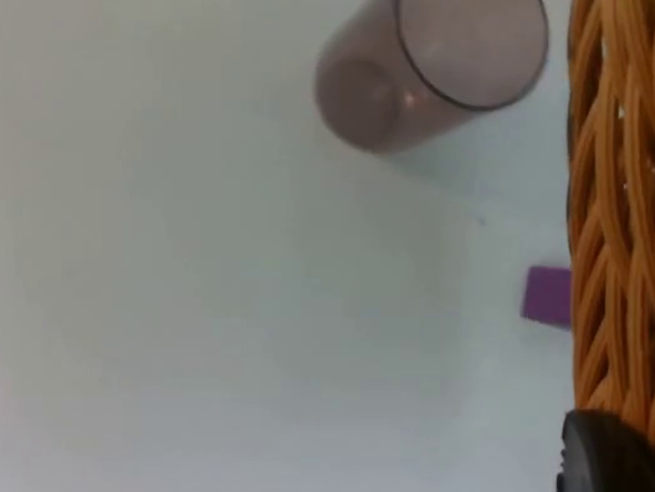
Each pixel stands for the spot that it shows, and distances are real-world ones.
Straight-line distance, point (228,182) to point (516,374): 183 millimetres.
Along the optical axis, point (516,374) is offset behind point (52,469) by 94 millimetres.
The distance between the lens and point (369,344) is 373 millimetres.
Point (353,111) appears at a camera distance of 352 millimetres.
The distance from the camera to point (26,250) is 317 millimetres.
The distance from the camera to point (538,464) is 402 millimetres.
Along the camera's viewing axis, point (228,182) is 356 millimetres out.
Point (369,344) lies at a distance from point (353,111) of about 113 millimetres.
